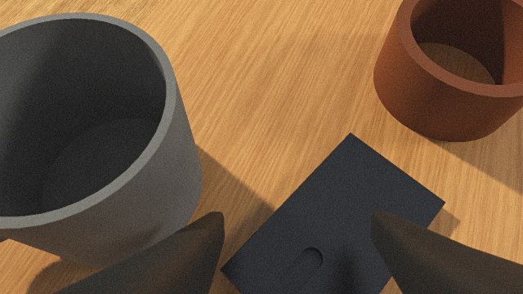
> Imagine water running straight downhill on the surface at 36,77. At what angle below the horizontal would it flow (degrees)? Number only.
89
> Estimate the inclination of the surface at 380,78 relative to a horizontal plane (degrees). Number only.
90
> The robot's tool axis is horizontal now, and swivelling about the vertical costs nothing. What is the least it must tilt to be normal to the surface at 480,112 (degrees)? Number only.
0
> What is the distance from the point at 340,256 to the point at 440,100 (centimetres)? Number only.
10.2
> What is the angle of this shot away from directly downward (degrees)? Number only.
28
